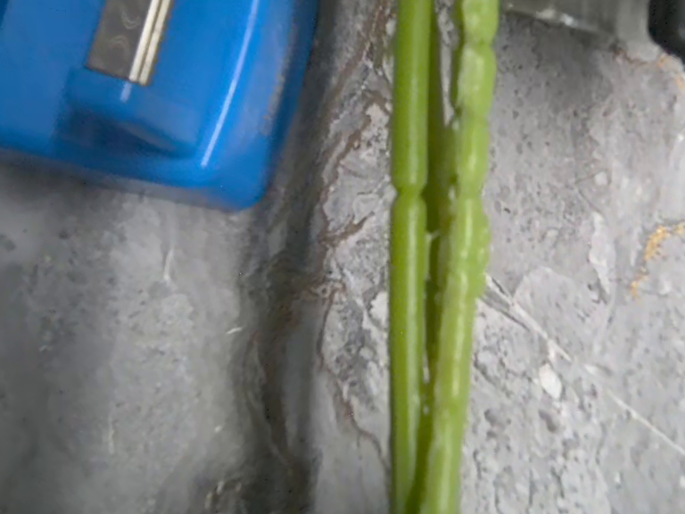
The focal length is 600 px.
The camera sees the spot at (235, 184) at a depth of 4.3 in.
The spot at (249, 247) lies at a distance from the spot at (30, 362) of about 1.9 in.
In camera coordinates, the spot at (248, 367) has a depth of 4.9 in.
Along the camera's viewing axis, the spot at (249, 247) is 4.9 in out.
